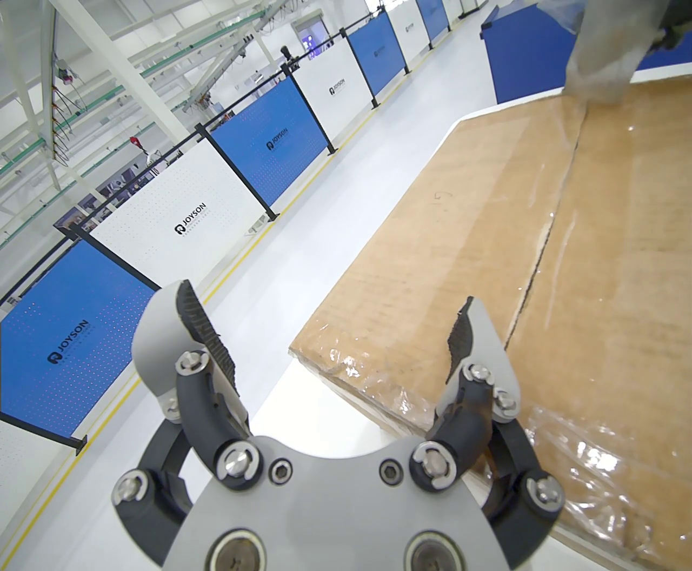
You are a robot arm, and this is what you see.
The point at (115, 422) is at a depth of 198 cm.
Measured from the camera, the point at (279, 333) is 162 cm away.
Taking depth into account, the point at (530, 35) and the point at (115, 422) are 323 cm apart.
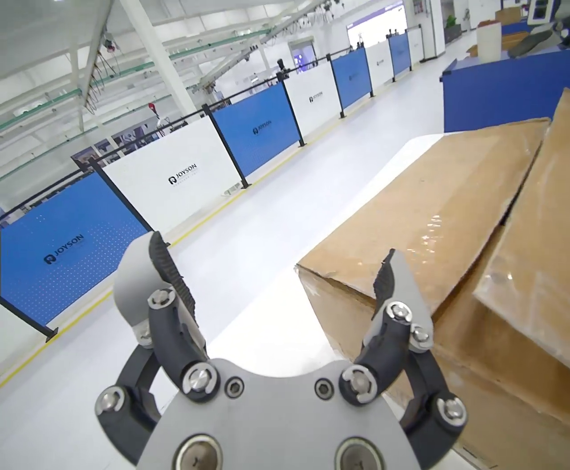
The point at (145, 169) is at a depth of 235 cm.
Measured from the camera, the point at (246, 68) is 761 cm away.
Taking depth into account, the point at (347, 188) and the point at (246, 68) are 830 cm apart.
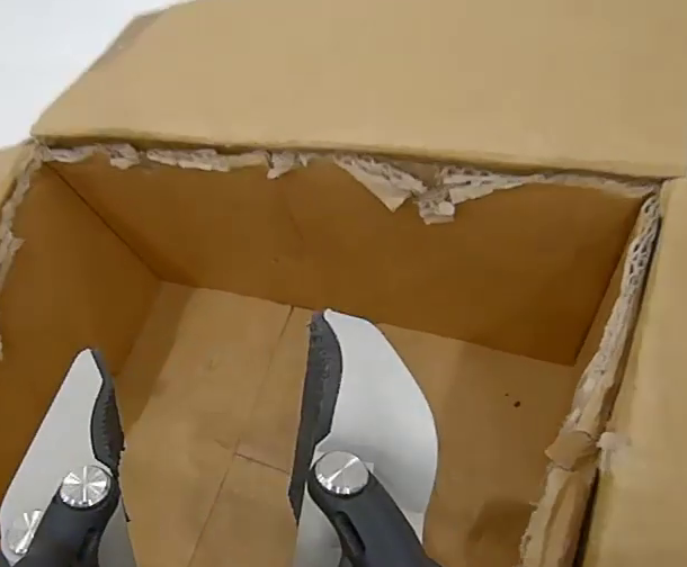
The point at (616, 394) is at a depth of 17 cm.
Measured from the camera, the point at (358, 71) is 26 cm away.
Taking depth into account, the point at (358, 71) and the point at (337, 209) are 6 cm apart.
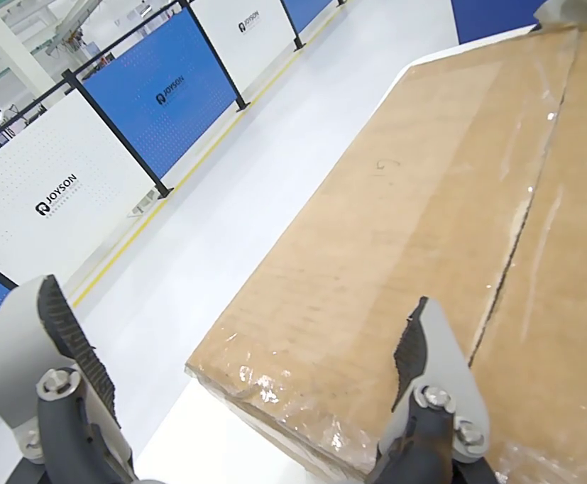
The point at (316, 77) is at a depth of 333 cm.
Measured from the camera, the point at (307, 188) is 198 cm away.
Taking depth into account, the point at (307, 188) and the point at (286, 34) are 278 cm apart.
